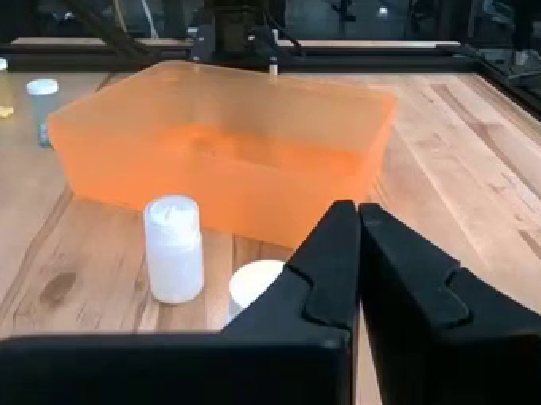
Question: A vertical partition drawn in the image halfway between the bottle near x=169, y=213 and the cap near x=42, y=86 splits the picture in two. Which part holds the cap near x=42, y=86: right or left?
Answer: left

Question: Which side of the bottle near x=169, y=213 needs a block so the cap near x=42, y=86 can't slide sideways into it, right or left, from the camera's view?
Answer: left

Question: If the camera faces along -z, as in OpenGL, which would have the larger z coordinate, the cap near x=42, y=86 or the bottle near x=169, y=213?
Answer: the bottle

